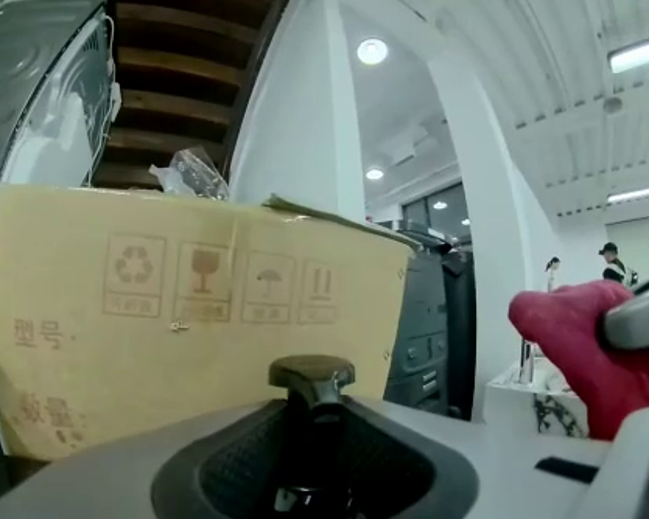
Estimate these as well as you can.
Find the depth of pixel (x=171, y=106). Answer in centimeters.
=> 123.1 cm
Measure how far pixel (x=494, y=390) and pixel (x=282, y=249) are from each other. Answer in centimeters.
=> 65.9 cm
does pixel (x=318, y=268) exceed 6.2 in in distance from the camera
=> yes
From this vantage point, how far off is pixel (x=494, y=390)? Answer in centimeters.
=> 49.1 cm
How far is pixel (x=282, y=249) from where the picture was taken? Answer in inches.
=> 9.1 in
